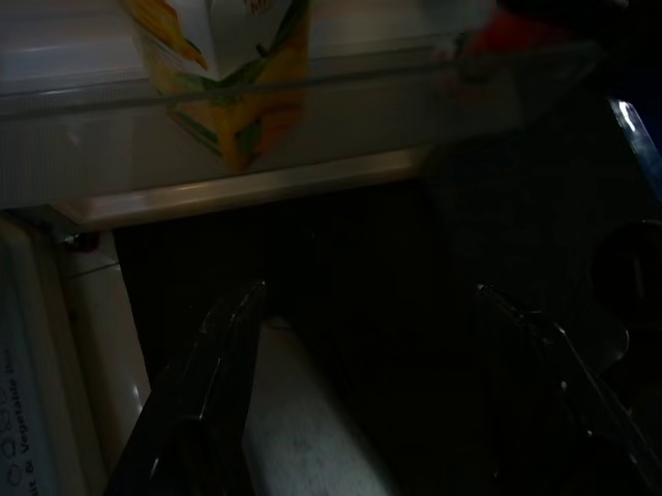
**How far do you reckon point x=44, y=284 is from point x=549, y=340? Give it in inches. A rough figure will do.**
24 in

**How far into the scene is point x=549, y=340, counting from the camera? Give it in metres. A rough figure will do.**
0.08 m

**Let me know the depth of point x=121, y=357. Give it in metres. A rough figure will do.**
0.54 m

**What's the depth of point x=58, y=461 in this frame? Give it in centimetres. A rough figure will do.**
44 cm

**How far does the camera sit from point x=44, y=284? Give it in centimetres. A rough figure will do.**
52 cm

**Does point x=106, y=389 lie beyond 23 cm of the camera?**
Yep

